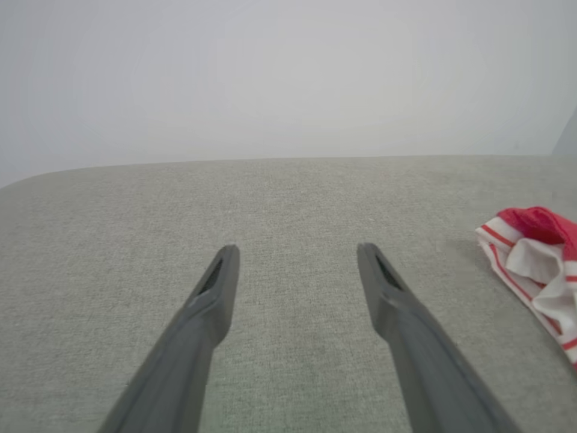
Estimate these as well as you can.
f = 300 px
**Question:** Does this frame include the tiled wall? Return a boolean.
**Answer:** false

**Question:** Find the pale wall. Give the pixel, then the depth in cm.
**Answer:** (277, 71), 50 cm

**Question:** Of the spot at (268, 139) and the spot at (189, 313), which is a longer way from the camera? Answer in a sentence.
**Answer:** The spot at (268, 139) is farther.

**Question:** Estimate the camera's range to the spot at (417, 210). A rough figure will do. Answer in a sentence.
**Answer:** It's about 29 cm away.

